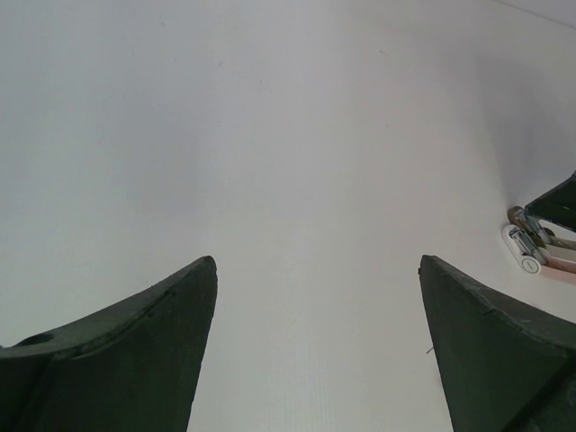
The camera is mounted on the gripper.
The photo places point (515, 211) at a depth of 48.4 cm.
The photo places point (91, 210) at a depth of 35.4 cm.
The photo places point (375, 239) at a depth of 42.1 cm.
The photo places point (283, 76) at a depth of 45.7 cm.
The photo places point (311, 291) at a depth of 38.3 cm.
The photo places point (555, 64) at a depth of 62.4 cm.
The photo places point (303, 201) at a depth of 41.2 cm.
